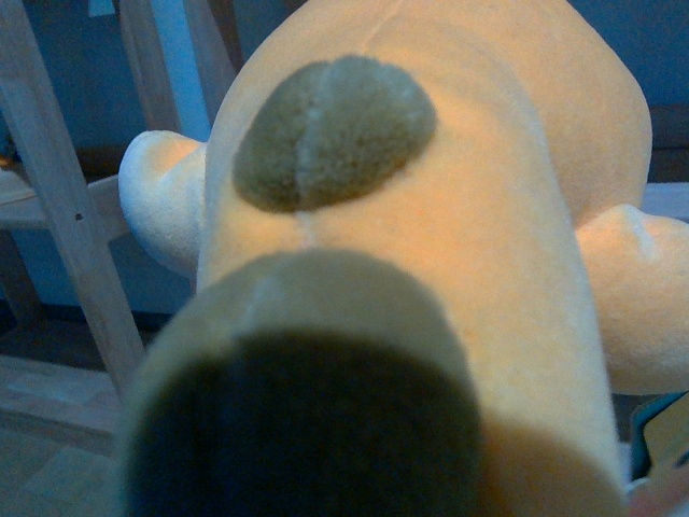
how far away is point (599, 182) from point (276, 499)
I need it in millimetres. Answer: 99 millimetres.
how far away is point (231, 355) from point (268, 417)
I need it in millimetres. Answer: 11 millimetres.
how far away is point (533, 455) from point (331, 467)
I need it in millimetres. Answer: 30 millimetres.
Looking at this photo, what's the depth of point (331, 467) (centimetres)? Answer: 6.3 centimetres.
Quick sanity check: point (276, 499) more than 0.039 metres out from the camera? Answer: Yes.
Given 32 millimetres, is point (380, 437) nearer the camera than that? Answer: No.
